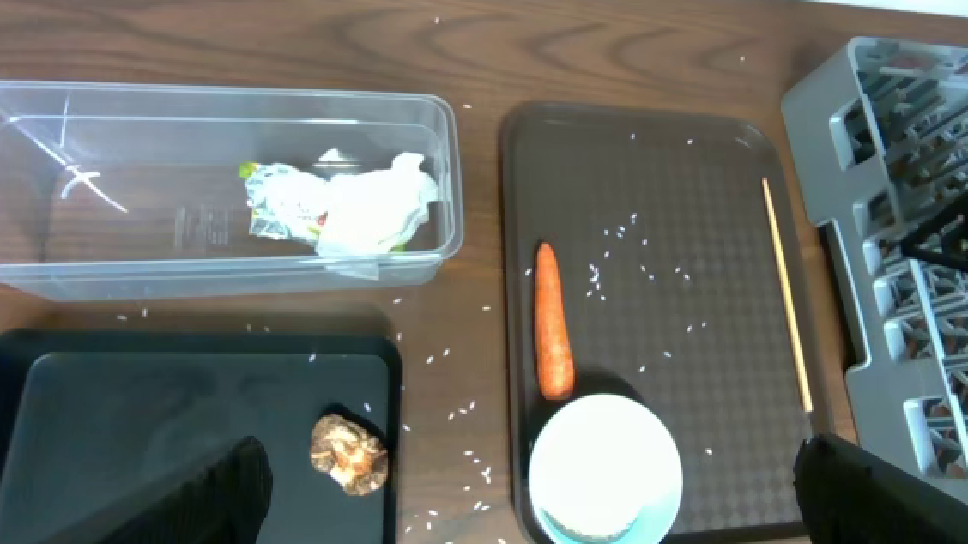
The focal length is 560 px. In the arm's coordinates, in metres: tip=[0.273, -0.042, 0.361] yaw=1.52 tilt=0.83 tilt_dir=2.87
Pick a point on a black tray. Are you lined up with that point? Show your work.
Black tray: at (139, 405)
Spot straight below the gripper: (420, 466)
Gap right in the picture ≈ -0.204 m
Gap up in the picture ≈ 0.038 m
Picture right, in the arm's axes = (cos(yaw), sin(yaw)) = (cos(1.52), sin(1.52)) = (0.051, 0.999)
Picture up, in the arm's axes = (-sin(yaw), cos(yaw)) = (-0.999, 0.051)
Move = gap right × picture right + gap up × picture up = -0.204 × (0.051, 0.999) + 0.038 × (-0.999, 0.051) = (-0.048, -0.202) m
New position = tip + move = (0.273, -0.042) + (-0.048, -0.202) = (0.225, -0.244) m
Length of the move = √((-0.048)² + (-0.202)²) = 0.208 m
Lined up (within 0.02 m)? 0.208 ≥ 0.02, so no
